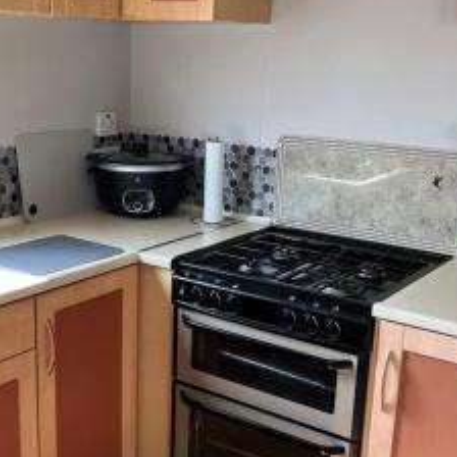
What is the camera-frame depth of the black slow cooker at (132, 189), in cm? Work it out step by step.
Opposite edges: (87, 170), (190, 173)
Actual span across the view ≈ 35.1 cm
Span in the image = sqrt((190 - 87)^2 + (173 - 170)^2) = 103 px
Focal length ≈ 790 px
Distance from the camera = focal length * actual span / span in the image = 790 * 35.1 / 103 = 269.2 cm
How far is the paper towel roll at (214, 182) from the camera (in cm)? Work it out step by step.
Opposite edges: (214, 140), (212, 225)
Actual span across the view ≈ 28.5 cm
Span in the image = sqrt((214 - 212)^2 + (225 - 140)^2) = 85 px
Distance from the camera = focal length * actual span / span in the image = 790 * 28.5 / 85 = 264.9 cm
